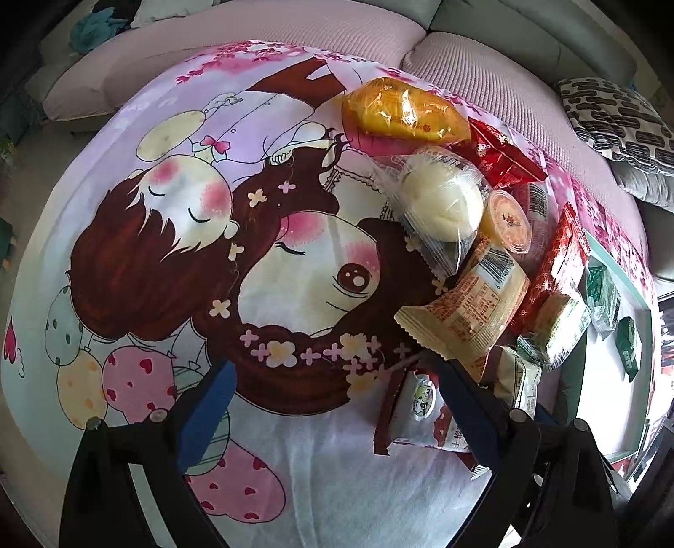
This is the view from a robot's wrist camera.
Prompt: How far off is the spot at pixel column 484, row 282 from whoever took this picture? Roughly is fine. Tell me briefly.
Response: The distance from the camera to the spot at pixel column 484, row 282 is 5 inches.

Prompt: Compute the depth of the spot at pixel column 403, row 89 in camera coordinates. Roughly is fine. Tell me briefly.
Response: The camera sees the spot at pixel column 403, row 89 at a depth of 6 inches.

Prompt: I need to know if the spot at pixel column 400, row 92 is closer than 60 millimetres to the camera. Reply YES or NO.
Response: NO.

